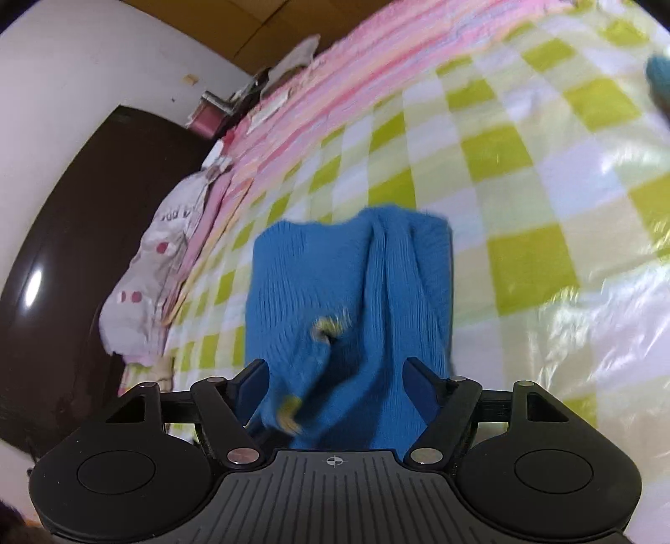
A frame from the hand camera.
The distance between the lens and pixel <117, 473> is 4.1 cm.
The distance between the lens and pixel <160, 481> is 4.3 cm.
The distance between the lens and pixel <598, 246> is 13.6 cm.
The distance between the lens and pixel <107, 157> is 101.6 cm.
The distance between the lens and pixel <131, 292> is 71.0 cm.
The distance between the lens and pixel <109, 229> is 98.8 cm.
